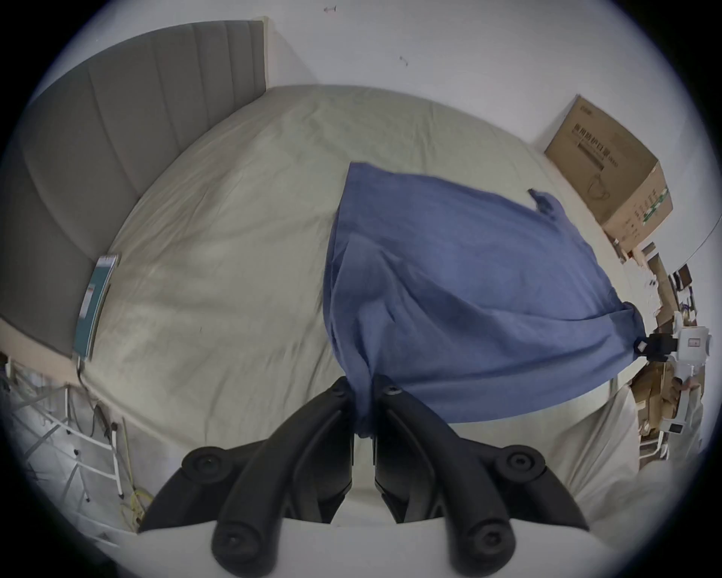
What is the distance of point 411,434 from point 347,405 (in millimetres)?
31

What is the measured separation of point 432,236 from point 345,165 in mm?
188

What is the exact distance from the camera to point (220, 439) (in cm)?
12.7

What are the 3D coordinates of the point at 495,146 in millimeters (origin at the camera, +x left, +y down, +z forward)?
(-444, -476, 510)

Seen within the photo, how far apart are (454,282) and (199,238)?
0.30 metres

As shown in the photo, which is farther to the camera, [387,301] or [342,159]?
[342,159]

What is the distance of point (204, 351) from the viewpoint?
0.520ft

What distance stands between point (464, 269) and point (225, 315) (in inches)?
9.91

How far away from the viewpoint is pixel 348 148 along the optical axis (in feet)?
1.09

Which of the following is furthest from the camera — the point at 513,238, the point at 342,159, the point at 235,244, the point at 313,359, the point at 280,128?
the point at 280,128

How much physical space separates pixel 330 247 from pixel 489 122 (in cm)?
115.7

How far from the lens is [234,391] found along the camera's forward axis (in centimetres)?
14.9

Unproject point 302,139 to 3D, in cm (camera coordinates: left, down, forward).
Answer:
(11.4, -29.0, 33.6)

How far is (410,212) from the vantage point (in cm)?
25.0

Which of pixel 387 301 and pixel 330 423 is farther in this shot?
pixel 387 301

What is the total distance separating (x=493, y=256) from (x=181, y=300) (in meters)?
0.37

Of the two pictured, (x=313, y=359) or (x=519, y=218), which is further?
(x=519, y=218)

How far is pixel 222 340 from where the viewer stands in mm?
166

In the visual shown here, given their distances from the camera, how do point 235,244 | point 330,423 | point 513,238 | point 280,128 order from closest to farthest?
point 330,423 → point 235,244 → point 513,238 → point 280,128

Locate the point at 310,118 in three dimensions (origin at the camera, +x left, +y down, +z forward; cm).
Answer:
(12.3, -40.9, 39.5)

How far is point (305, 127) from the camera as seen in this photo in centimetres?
36.6

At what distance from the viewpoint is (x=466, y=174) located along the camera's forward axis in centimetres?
35.5

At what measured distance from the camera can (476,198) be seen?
29.4 cm
